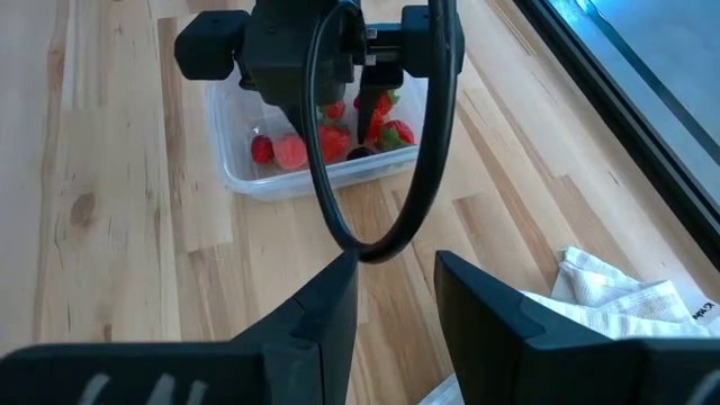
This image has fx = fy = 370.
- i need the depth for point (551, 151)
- about 34.3 cm
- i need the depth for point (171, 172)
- about 30.2 cm
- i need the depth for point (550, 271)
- about 28.7 cm
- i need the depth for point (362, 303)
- about 26.5 cm
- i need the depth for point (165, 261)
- about 26.8 cm
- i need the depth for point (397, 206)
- about 30.4 cm
